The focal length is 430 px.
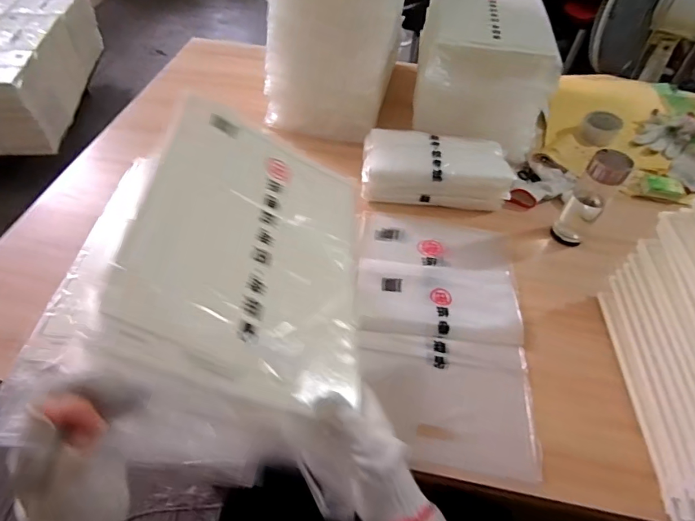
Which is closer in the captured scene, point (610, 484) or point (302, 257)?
point (302, 257)

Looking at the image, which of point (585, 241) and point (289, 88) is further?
point (289, 88)

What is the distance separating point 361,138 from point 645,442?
2.545 ft

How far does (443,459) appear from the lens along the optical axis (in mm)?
608

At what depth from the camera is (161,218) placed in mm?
392

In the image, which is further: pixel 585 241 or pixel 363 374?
pixel 585 241

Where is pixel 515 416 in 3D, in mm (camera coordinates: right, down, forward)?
(244, 228, 645)

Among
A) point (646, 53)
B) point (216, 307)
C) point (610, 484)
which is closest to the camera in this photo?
point (216, 307)

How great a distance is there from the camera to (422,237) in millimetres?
876

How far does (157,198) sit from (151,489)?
117.5 cm

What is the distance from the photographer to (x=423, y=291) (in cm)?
77.7

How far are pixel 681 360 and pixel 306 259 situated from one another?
19.71 inches

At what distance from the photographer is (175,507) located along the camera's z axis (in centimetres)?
121.1

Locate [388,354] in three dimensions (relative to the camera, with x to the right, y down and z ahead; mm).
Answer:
(64, 150, 687)

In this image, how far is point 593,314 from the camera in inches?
30.14

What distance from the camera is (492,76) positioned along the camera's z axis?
3.090 ft

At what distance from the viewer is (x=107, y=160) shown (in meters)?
1.027

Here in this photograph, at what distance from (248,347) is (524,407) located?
0.458m

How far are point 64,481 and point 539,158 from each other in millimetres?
1083

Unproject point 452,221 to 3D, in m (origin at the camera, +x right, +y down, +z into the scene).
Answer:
(0.215, -0.082, 0.907)

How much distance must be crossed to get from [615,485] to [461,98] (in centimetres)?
76.4

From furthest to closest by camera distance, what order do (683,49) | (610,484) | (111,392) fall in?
(683,49) → (610,484) → (111,392)

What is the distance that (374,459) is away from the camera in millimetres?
380
